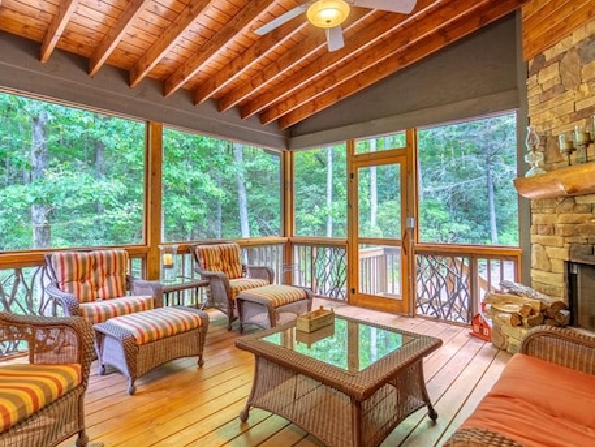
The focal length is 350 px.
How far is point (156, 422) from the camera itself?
218 centimetres

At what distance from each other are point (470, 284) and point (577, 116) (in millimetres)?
2050

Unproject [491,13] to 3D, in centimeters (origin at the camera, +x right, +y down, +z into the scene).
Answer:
(205, -223, 376)

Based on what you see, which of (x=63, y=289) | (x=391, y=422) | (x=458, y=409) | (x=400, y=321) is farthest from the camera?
(x=400, y=321)

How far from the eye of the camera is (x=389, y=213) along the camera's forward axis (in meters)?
4.87

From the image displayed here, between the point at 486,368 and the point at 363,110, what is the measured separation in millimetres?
3547

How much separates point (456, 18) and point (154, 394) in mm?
4530

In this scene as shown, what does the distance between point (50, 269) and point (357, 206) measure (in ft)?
12.4

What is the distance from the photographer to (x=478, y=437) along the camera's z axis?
1171 millimetres

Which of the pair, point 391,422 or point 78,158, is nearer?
point 391,422

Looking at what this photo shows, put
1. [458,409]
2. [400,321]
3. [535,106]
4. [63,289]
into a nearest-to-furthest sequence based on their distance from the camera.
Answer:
[458,409]
[63,289]
[535,106]
[400,321]

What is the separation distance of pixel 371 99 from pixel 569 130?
2.47 metres

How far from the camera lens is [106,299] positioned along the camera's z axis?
10.7ft

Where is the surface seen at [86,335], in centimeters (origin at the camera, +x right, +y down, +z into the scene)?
(-114, 60, 189)

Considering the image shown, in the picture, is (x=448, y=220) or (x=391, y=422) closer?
(x=391, y=422)

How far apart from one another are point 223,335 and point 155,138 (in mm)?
2454

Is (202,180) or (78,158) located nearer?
(78,158)

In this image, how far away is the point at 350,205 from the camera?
524 cm

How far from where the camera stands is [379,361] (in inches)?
76.8

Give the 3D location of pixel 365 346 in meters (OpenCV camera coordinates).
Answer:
(0.41, 0.75, 2.23)

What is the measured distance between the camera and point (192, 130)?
15.2 ft

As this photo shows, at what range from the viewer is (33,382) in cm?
161

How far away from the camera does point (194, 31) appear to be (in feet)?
11.6
